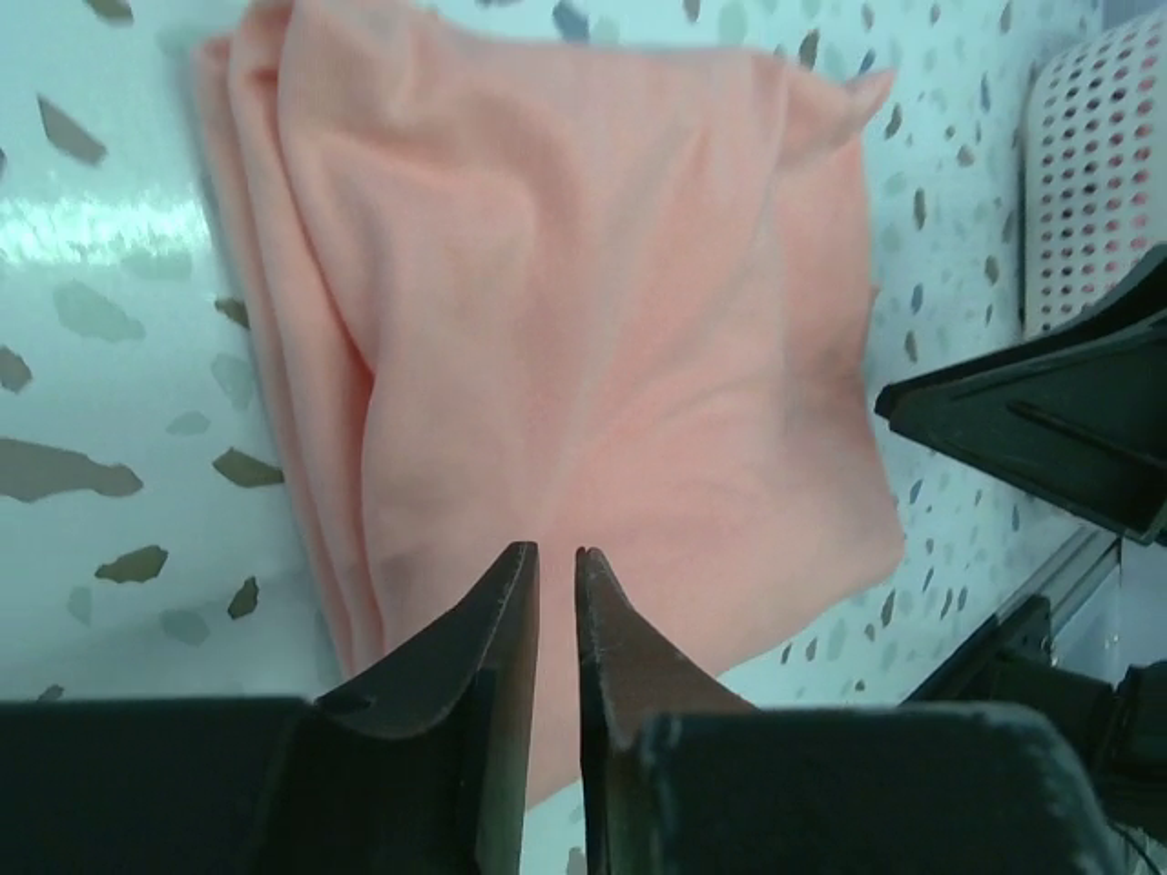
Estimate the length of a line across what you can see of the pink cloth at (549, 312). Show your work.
Physical span ≈ 19.8 cm
Opposite edges: (542, 46), (562, 784)
Span in the image = √((562 − 542)² + (784 − 46)²) = 738 px
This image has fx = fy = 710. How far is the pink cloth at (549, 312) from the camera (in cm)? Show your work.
Depth = focal length × physical span / span in the image = 710 × 19.8 / 738 = 19.0 cm
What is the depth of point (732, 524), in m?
0.245
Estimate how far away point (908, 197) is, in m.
0.357
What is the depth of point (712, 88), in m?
0.207
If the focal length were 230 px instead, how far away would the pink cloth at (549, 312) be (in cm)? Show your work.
Depth = focal length × physical span / span in the image = 230 × 19.8 / 738 = 6.2 cm
